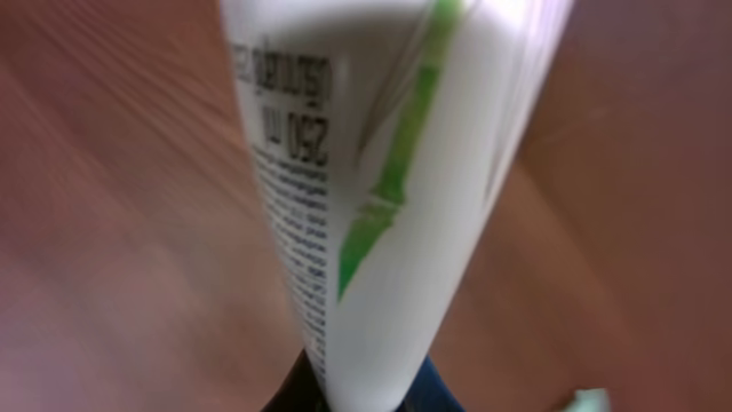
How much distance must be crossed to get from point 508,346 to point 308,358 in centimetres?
41.2

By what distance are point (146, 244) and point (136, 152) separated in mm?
80

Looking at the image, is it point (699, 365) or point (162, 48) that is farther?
point (699, 365)

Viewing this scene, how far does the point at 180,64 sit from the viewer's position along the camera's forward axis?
1.121ft

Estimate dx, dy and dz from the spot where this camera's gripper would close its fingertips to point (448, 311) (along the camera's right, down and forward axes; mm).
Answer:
(93, 81, 305)

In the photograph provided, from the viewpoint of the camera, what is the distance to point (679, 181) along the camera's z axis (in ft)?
1.092

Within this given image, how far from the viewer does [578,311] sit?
0.463 m

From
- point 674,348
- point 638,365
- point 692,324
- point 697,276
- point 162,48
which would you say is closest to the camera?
point 162,48

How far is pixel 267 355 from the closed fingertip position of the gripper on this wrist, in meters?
0.270

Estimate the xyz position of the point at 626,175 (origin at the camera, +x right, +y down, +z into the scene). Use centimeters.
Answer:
(26.4, -2.9, 36.8)

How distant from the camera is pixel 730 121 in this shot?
11.09 inches

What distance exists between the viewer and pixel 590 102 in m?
0.352

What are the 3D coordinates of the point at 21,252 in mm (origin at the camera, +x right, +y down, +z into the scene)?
(-262, 37, 282)

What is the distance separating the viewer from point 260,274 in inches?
13.34

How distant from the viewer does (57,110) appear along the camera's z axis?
0.994ft

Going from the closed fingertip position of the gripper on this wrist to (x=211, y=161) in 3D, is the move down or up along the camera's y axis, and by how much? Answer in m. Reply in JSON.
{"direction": "up", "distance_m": 0.074}

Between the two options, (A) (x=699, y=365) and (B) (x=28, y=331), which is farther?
(A) (x=699, y=365)

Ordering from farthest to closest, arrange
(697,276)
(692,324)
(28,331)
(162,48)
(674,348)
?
(674,348) → (692,324) → (697,276) → (162,48) → (28,331)

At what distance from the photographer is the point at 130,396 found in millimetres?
292

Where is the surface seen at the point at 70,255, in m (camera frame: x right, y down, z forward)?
(-0.232, 0.041, 0.292)

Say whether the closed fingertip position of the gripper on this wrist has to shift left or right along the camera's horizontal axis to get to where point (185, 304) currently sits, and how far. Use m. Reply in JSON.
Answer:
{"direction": "left", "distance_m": 0.150}

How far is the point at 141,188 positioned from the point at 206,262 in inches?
3.31

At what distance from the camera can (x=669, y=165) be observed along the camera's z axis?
1.089ft

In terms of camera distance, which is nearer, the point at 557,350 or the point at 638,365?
the point at 557,350

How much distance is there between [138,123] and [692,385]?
2.285 feet

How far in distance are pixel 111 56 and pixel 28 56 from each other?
0.191ft

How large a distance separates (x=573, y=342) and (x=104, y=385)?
1.612 ft
